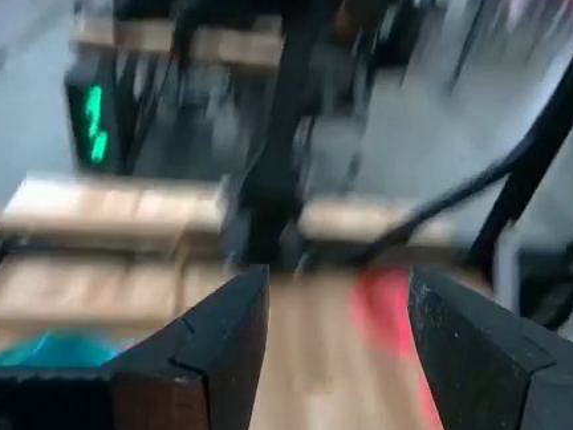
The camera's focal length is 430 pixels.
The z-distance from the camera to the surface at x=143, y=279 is 0.61 m.
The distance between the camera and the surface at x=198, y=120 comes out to 2.55 m.
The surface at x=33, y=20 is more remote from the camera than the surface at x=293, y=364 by 3.37 m.
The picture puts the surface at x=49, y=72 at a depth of 3.10 m.
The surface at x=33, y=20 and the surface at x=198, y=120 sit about 2.53 m from each other.
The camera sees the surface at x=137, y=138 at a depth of 2.18 m.
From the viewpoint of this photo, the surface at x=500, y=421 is 0.06 m away.
